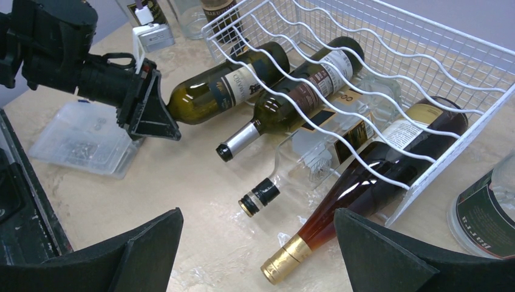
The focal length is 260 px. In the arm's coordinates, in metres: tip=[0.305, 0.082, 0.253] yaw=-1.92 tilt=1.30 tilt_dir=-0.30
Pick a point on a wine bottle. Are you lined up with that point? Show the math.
Wine bottle: at (224, 85)
Going straight down, the gripper lands at: (290, 268)
Offset right in the picture ≈ -0.084 m
Offset up in the picture ≈ 0.268 m
Picture right, in the arm's axes = (cos(yaw), sin(yaw)) = (cos(-1.92), sin(-1.92)) = (-0.342, -0.940)
Picture up, in the arm's axes = (-sin(yaw), cos(yaw)) = (0.940, -0.342)
Move = offset right × picture right + offset up × picture up = -0.084 × (-0.342, -0.940) + 0.268 × (0.940, -0.342) = (0.281, -0.013) m
New position = tip + move = (0.305, 0.082) + (0.281, -0.013) = (0.586, 0.069) m
Length of the move = √(0.281² + (-0.013)²) = 0.281 m
Lined up (within 0.02 m)? 0.281 ≥ 0.02, so no
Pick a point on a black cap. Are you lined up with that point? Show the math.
Black cap: at (222, 150)
Going straight down, the gripper lands at: (290, 268)
Offset right in the picture ≈ -0.090 m
Offset up in the picture ≈ 0.165 m
Picture right, in the arm's axes = (cos(yaw), sin(yaw)) = (cos(-1.92), sin(-1.92)) = (-0.342, -0.940)
Picture up, in the arm's axes = (-sin(yaw), cos(yaw)) = (0.940, -0.342)
Move = offset right × picture right + offset up × picture up = -0.090 × (-0.342, -0.940) + 0.165 × (0.940, -0.342) = (0.186, 0.028) m
New position = tip + move = (0.305, 0.082) + (0.186, 0.028) = (0.491, 0.110) m
Length of the move = √(0.186² + 0.028²) = 0.188 m
Lined up (within 0.02 m)? 0.188 ≥ 0.02, so no
